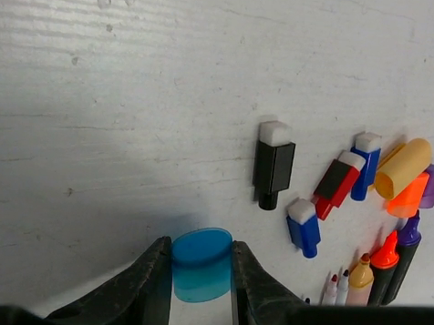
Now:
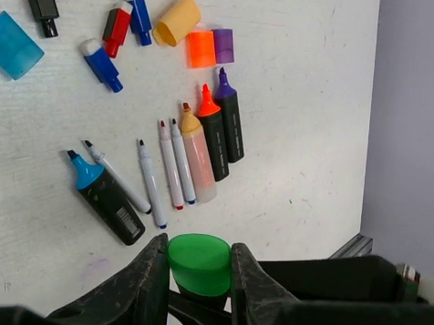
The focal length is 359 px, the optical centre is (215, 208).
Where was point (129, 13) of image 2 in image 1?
[359, 169]
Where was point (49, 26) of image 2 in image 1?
[273, 201]
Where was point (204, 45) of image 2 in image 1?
[414, 190]
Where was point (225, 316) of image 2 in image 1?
moved
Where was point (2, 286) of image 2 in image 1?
out of view
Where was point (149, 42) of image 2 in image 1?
[363, 197]
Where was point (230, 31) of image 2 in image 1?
out of view
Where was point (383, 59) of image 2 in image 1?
out of view
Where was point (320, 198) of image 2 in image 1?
out of view
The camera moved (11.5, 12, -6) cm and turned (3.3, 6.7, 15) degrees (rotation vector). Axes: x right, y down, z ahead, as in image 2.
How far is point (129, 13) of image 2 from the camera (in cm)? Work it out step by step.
In image 1: (359, 169)
Lens distortion: small
Without the rotation = (359, 169) rotated by (-3.3, -6.7, -15) degrees = (300, 162)
Shift in x = 300 - 129 = 171 px
Pixels from centre = 300 - 215 = 85 px
Depth = (focal length · move right - pixels from centre · move ahead) / shift = (359 · 11.5 - 85 · (-6)) / 171 = (4128.5 - (-510)) / 171 = 4638.5 / 171 = 27.1 cm
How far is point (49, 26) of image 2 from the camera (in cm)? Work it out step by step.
In image 1: (273, 201)
Lens distortion: small
Without the rotation = (273, 201) rotated by (-3.3, -6.7, -15) degrees = (230, 212)
Shift in y = 212 - 26 = 186 px
Pixels from centre = 212 - 208 = 4 px
Depth = (focal length · move down - pixels from centre · move ahead) / shift = (359 · 12 - 4 · (-6)) / 186 = (4308 - (-24)) / 186 = 4332 / 186 = 23.3 cm
